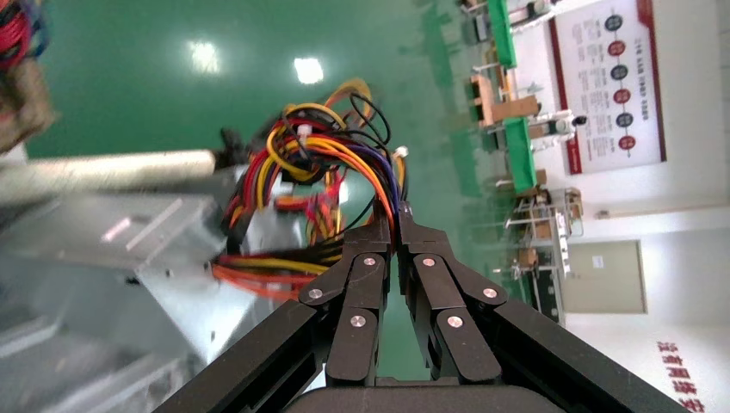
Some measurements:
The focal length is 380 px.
In the depth comparison of the spot at (219,157) and the spot at (88,169), the closer one is the spot at (88,169).
The spot at (173,175) sits 375 millimeters from the camera.
The z-distance from the camera to the spot at (70,185) is 302 millimeters.
From the viewpoint of this photo, the spot at (200,157) is 404 millimeters away.
Measured point to point, the spot at (88,169) and the spot at (173,175) are 74 millimeters apart.
